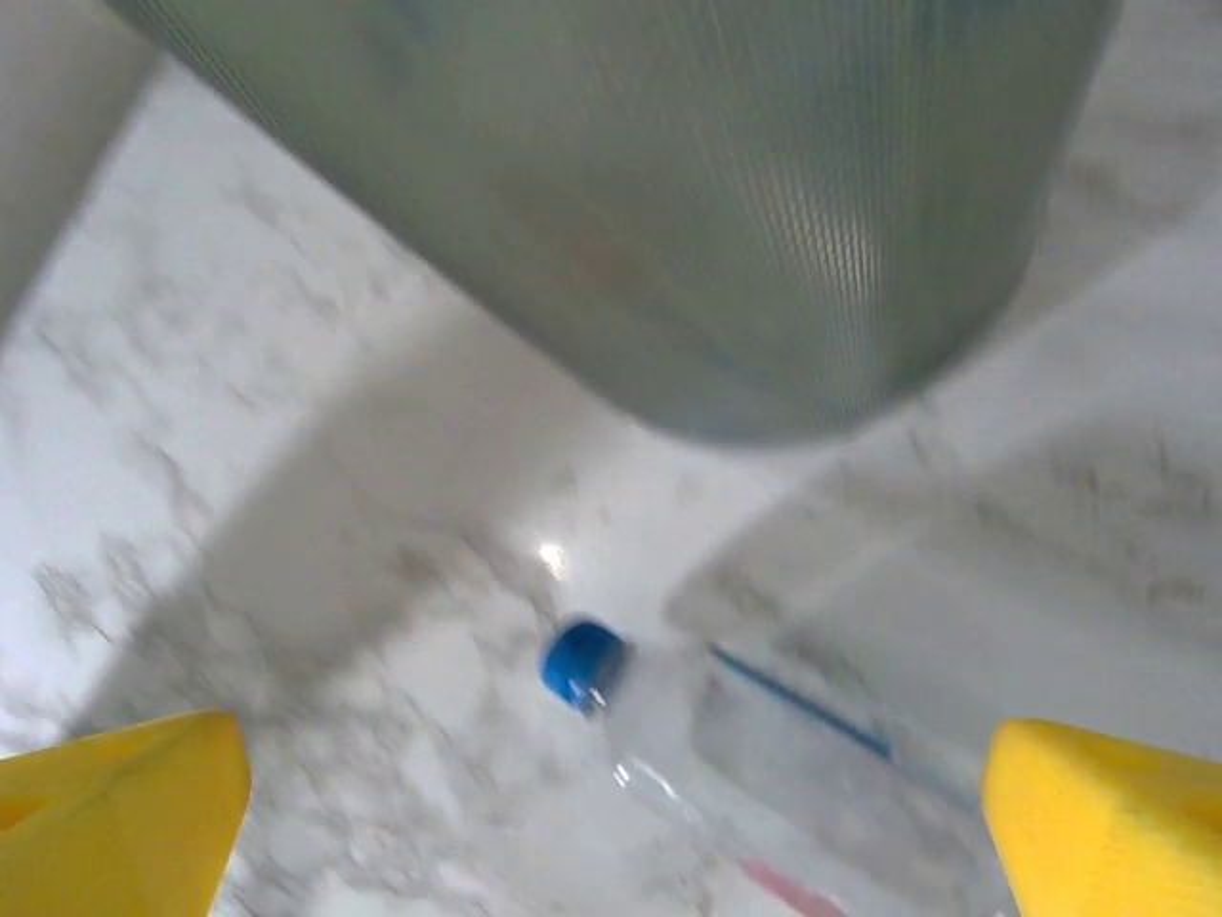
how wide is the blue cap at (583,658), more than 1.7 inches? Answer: no
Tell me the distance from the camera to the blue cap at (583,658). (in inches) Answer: 10.4
